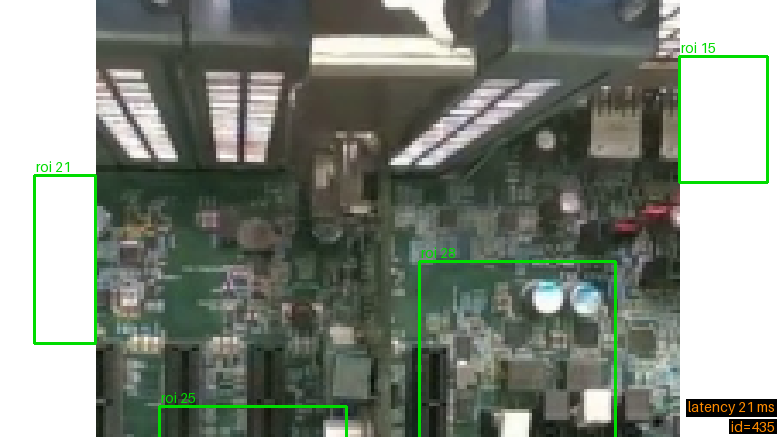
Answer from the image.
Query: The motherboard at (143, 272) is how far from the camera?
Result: about 8.3 inches
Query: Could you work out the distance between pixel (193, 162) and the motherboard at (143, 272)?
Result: about 1.2 inches
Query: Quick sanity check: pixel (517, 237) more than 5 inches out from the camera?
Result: yes
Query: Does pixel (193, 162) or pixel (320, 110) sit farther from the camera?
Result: pixel (193, 162)
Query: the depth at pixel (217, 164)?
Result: about 8.1 inches
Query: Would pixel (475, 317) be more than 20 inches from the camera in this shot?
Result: no
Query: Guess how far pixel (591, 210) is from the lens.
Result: about 9.1 inches
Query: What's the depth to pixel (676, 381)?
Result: about 9.1 inches
